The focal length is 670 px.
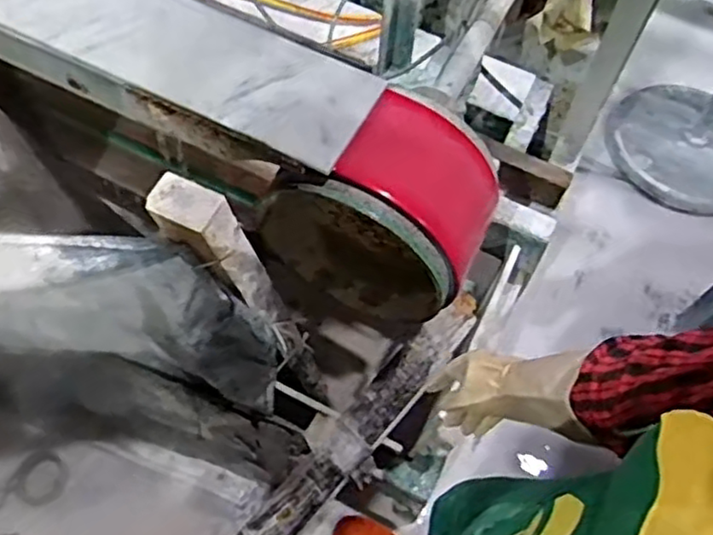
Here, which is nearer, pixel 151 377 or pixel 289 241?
pixel 289 241

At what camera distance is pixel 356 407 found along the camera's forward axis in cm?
100.0

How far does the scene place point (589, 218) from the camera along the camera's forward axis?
167.2cm

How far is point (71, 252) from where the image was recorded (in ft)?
2.562

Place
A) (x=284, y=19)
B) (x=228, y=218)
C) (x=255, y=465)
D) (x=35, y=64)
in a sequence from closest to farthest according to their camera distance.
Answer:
(x=228, y=218)
(x=35, y=64)
(x=255, y=465)
(x=284, y=19)

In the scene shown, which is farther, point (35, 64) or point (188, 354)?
point (188, 354)

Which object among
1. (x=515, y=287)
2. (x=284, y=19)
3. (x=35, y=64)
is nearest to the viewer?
(x=35, y=64)

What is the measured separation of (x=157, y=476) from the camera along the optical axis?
50.40 inches

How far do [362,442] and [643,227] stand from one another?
0.998m

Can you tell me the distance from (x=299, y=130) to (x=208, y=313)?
0.297 metres

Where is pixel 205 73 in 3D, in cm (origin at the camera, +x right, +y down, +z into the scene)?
(-17.2, -22.2, 76.5)

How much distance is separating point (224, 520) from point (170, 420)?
0.702ft

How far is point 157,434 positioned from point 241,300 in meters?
0.587

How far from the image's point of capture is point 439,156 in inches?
30.60

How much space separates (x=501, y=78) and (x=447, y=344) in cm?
80.0

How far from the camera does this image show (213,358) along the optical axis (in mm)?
1000

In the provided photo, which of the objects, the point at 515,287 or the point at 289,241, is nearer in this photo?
the point at 289,241

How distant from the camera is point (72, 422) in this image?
1310 mm

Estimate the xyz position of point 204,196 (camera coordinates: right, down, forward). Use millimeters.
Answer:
(-162, -76, 723)

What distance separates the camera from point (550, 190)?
113.4 cm

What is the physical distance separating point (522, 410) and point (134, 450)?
93.2cm

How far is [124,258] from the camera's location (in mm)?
777

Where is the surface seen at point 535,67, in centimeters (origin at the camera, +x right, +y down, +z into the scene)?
(35.4, -39.6, 130.3)
